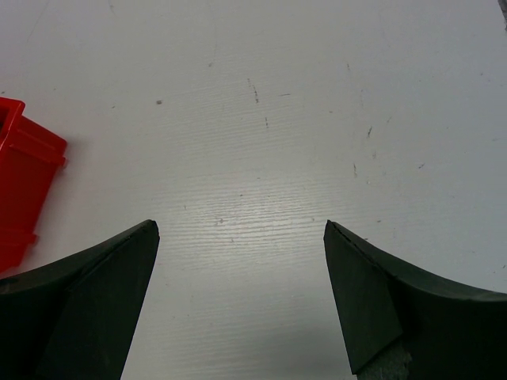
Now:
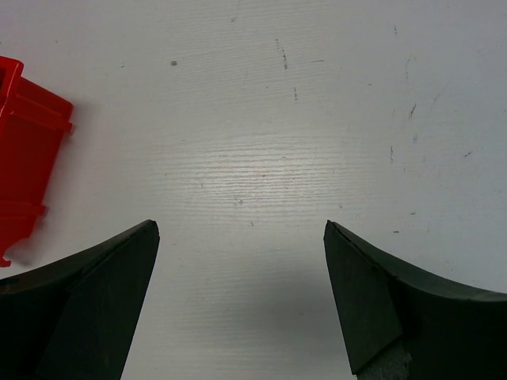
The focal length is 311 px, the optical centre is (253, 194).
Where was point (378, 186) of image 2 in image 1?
[345, 198]
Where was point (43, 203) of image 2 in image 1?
[34, 232]
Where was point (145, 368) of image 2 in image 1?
out of view
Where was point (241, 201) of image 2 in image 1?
[221, 220]
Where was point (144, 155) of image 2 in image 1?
[132, 183]
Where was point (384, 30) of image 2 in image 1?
[339, 67]
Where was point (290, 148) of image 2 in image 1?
[264, 169]
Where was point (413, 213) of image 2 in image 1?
[378, 221]
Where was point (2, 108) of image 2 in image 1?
[3, 141]
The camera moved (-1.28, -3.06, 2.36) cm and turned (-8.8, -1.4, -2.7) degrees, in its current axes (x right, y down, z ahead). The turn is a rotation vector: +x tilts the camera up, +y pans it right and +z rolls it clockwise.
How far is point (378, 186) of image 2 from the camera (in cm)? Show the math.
Match in image 1: (345, 198)
Lens distortion: small
Without the rotation = (345, 198) rotated by (8.8, 1.4, 2.7) degrees = (355, 154)
Disparity in y = 154 - 186 = -32 px
Pixels from centre = 154 - 194 = -40 px
Depth = (focal length * move down - pixels from centre * move ahead) / disparity = (311 * (-3.06) - (-40) * 2.36) / (-32) = (-951.66 - (-94.4)) / (-32) = -857.26 / (-32) = 26.8 cm
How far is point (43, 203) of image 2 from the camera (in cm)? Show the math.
Match in image 1: (34, 232)
Lens distortion: small
Without the rotation = (34, 232) rotated by (8.8, 1.4, 2.7) degrees = (46, 174)
Disparity in y = 174 - 203 = -29 px
Pixels from centre = 174 - 194 = -20 px
Depth = (focal length * move down - pixels from centre * move ahead) / disparity = (311 * (-3.06) - (-20) * 2.36) / (-29) = (-951.66 - (-47.2)) / (-29) = -904.46 / (-29) = 31.2 cm
